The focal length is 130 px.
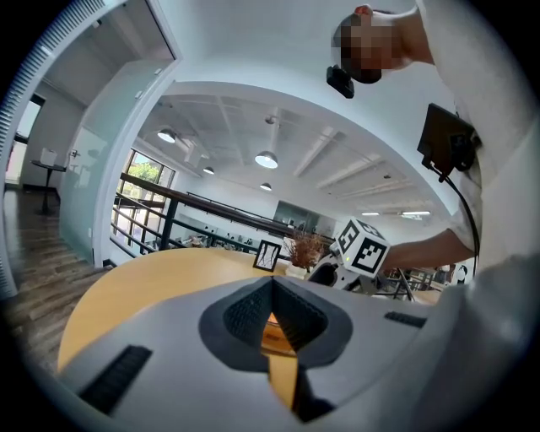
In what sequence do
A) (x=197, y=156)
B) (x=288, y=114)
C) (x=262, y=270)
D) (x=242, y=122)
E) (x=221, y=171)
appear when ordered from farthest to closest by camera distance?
(x=221, y=171) > (x=197, y=156) > (x=242, y=122) > (x=288, y=114) > (x=262, y=270)

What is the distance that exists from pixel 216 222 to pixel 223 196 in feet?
4.17

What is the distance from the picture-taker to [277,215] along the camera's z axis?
589.1 centimetres

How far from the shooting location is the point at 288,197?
583.5 cm

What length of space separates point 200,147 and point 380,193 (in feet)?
22.11

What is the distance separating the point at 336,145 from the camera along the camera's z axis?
3194 mm

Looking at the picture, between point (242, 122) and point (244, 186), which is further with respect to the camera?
point (244, 186)

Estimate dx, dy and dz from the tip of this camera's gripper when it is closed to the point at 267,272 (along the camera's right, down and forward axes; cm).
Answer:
(-2.4, 23.0, 49.4)

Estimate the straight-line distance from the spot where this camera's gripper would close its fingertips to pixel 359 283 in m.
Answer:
0.18

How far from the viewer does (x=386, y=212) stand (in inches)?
177.75

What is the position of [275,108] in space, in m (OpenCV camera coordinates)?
(0.122, -2.469, 2.419)

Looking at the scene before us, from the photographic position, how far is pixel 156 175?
4.09m

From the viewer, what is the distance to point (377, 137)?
35.87 inches

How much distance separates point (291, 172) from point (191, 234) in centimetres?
622.8

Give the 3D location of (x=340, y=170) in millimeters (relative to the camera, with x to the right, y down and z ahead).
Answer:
(2635, -1681, 4283)

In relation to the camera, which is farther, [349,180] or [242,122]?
[349,180]

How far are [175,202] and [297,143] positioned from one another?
154.73 inches

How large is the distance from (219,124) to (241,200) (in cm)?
324.8

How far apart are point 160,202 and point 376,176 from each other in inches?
337.08

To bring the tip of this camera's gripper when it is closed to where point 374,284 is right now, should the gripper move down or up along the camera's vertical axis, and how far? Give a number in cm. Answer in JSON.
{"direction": "down", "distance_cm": 7.3}

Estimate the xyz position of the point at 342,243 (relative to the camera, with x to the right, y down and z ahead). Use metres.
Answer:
(0.138, 0.054, 0.223)

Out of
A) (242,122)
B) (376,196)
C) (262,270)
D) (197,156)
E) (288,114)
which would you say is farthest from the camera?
(376,196)

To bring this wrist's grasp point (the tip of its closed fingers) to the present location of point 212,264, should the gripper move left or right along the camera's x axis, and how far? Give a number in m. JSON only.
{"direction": "left", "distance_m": 0.255}

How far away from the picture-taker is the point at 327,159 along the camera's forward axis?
13.012ft

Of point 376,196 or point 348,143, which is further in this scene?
point 376,196

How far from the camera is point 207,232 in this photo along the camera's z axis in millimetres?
920

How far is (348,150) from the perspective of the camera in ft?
10.34
